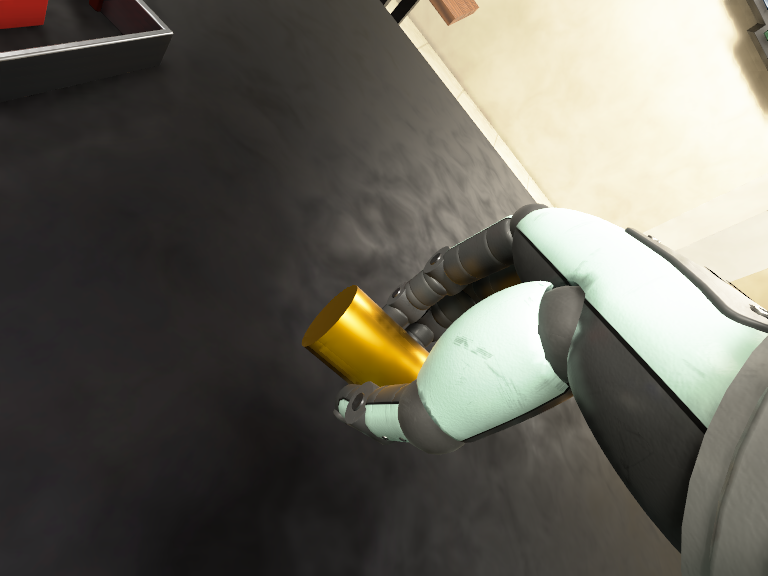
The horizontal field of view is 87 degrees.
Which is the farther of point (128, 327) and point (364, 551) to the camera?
point (364, 551)

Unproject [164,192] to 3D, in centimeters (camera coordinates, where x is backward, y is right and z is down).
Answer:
(-33.8, -18.3, -8.0)

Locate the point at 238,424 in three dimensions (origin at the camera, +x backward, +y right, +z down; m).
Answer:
(-0.296, -0.106, 0.100)

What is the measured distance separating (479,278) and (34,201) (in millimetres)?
300

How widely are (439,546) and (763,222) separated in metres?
2.282

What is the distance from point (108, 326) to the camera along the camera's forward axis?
0.873 feet

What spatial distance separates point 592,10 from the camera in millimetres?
3649

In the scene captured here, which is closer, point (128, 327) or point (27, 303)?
point (27, 303)

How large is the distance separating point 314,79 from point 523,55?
423.5 centimetres

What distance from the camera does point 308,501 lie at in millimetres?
306

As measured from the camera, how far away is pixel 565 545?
507mm

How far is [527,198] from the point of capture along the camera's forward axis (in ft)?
3.502

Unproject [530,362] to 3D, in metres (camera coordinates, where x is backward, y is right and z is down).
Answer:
(-0.074, 0.027, 0.014)

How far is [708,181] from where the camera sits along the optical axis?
4.147 meters

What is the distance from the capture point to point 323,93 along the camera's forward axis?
1.921ft

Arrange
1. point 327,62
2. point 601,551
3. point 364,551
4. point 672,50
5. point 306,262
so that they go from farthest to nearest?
1. point 672,50
2. point 327,62
3. point 601,551
4. point 306,262
5. point 364,551

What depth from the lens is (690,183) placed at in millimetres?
4208

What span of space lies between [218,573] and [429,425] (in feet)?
0.789

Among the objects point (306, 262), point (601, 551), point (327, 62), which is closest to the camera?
point (306, 262)

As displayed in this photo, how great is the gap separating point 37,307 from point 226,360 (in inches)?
4.68

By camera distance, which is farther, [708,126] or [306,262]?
[708,126]

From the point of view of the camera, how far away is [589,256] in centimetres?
7.8

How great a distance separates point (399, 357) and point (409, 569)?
0.295 metres
